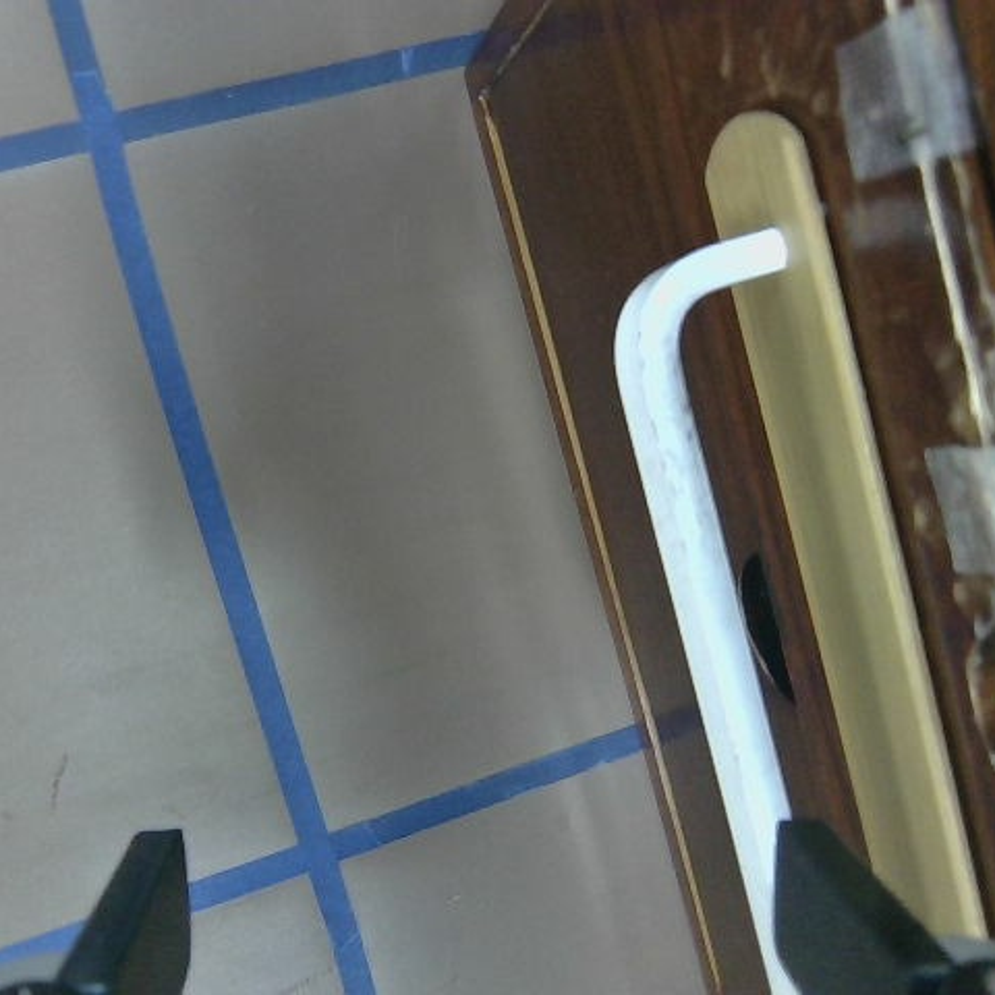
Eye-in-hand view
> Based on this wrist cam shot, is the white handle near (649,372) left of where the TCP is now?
no
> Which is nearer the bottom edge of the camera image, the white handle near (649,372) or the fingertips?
The fingertips are closer to the bottom edge than the white handle near (649,372).
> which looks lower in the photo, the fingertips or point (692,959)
In the photo, point (692,959) appears lower than the fingertips.
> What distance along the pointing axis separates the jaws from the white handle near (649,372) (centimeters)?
It's 2 centimeters.
